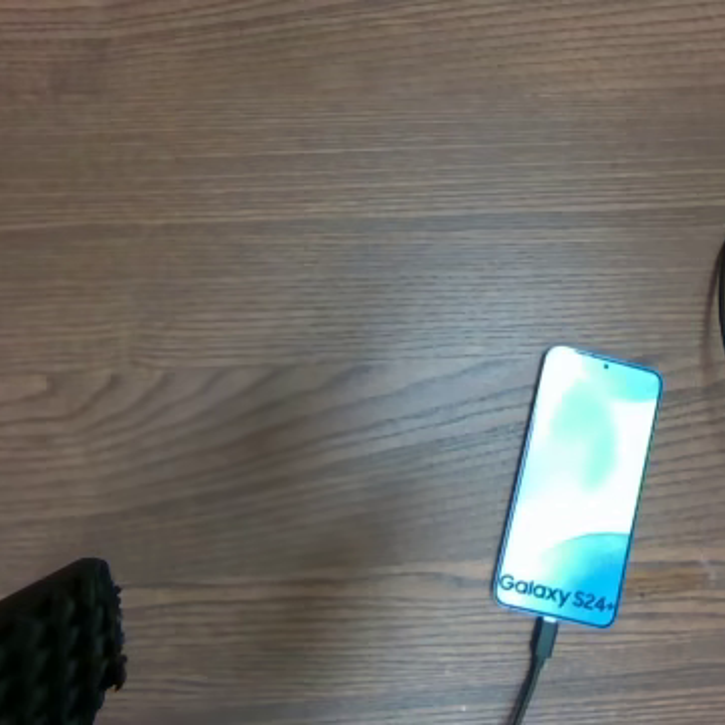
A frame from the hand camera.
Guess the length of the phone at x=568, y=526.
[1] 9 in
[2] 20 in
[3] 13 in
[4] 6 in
[4]
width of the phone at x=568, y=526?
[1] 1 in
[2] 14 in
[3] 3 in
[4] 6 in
[3]
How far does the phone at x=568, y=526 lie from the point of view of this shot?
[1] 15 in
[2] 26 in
[1]
